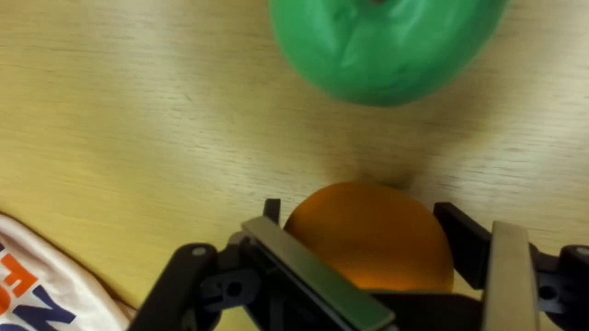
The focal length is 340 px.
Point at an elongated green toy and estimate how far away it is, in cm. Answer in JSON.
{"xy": [379, 51], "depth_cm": 9.3}
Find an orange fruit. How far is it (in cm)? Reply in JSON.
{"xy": [371, 231], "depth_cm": 11.9}
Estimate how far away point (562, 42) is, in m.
0.140
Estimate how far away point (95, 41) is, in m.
0.196
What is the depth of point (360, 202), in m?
0.129
